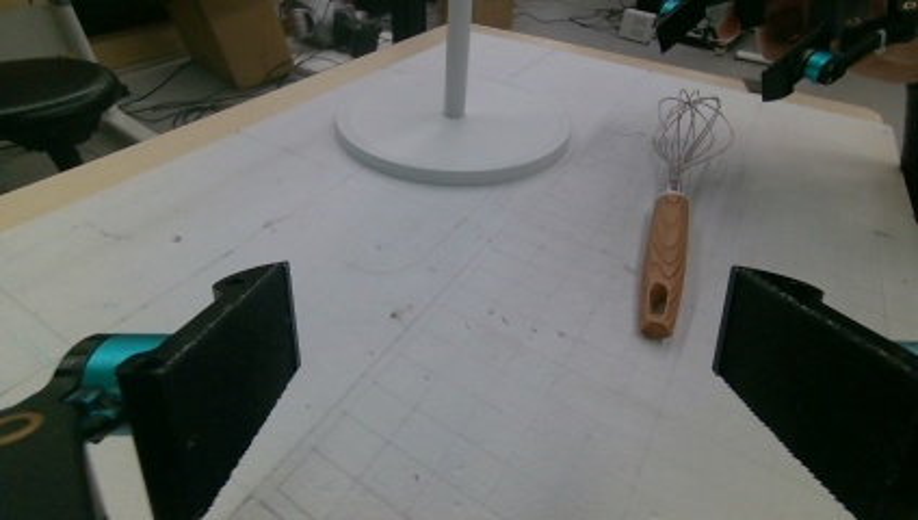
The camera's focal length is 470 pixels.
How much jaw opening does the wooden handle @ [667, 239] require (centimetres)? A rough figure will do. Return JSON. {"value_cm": 2}
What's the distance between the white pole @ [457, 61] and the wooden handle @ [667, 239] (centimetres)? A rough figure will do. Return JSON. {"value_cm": 23}
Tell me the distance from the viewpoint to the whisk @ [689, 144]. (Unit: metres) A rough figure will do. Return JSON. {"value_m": 0.43}
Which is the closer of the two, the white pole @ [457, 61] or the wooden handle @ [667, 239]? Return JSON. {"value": "wooden handle"}
